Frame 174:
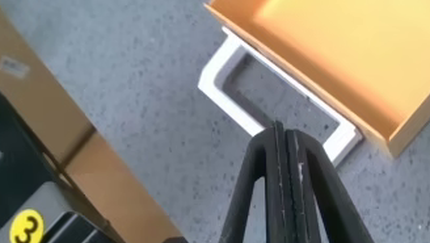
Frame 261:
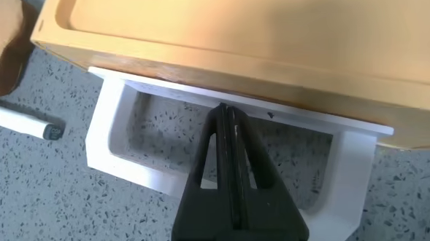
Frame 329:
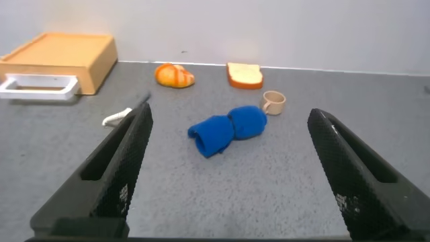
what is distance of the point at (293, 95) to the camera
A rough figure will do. approx. 604 mm
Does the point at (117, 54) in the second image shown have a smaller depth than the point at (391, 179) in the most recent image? no
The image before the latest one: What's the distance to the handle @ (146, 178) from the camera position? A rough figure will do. approx. 125 mm
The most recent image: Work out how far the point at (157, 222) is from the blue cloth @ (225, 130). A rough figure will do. approx. 191 mm
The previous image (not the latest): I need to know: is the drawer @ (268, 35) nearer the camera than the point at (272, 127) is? yes
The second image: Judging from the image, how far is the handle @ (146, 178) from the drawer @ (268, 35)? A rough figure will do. approx. 92 mm
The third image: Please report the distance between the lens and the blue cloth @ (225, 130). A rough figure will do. approx. 407 mm
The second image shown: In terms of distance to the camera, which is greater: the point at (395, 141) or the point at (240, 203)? the point at (395, 141)
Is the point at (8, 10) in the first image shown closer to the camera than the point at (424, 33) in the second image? no
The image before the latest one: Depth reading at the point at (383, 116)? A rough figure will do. approx. 87 mm
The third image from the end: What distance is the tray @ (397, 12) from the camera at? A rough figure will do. approx. 356 mm
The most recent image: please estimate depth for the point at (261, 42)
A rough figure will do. approx. 685 mm
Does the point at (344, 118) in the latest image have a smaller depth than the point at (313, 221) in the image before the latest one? no
